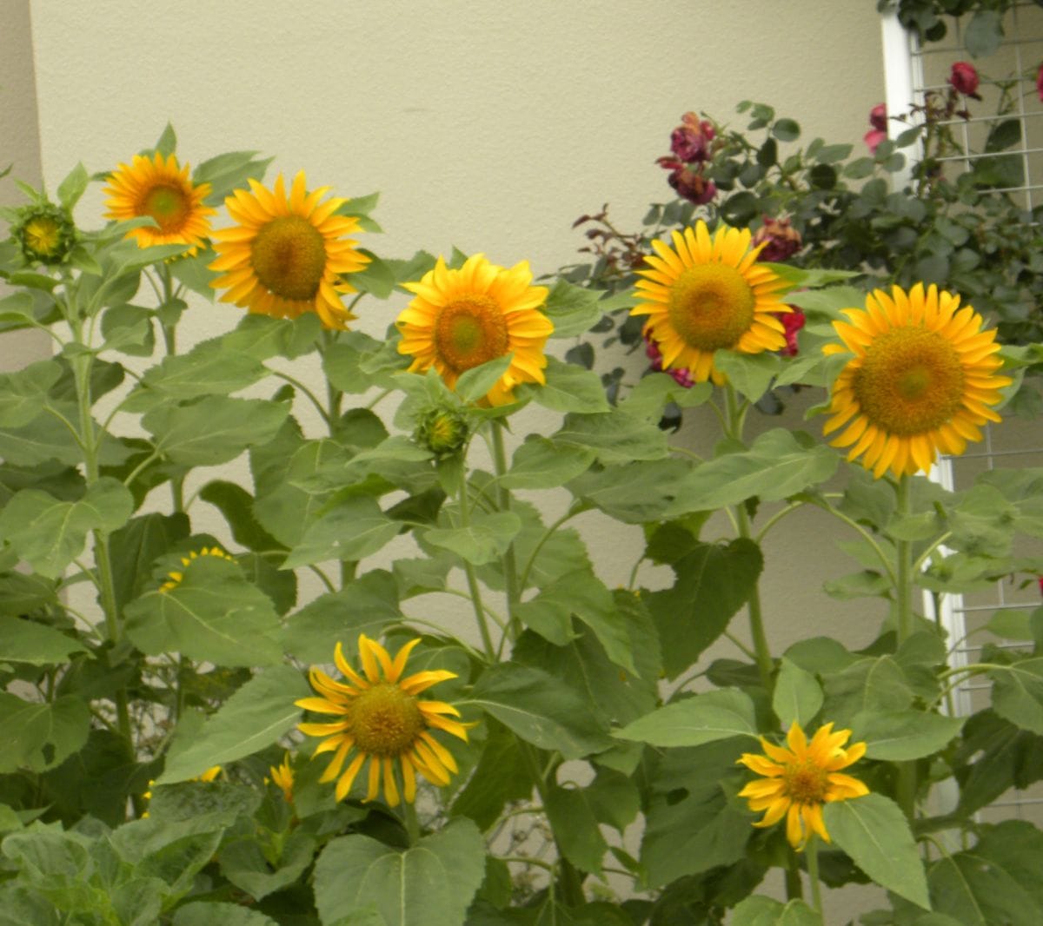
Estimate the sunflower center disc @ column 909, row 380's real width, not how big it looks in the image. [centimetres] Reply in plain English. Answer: In reality, the sunflower center disc @ column 909, row 380 is 8.9 cm wide.
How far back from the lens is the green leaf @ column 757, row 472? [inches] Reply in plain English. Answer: The green leaf @ column 757, row 472 sits 79.1 in from the camera.
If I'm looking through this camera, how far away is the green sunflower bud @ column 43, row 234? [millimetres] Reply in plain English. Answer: The distance between the lens and the green sunflower bud @ column 43, row 234 is 2254 mm.
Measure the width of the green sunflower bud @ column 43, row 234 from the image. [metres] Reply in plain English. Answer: The green sunflower bud @ column 43, row 234 is approximately 0.058 m in width.
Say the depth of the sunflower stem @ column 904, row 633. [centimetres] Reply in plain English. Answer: The distance between the lens and the sunflower stem @ column 904, row 633 is 211.9 cm.
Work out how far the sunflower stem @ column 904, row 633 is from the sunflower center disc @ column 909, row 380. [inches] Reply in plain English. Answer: Straight-line distance, the sunflower stem @ column 904, row 633 to the sunflower center disc @ column 909, row 380: 10.2 in.
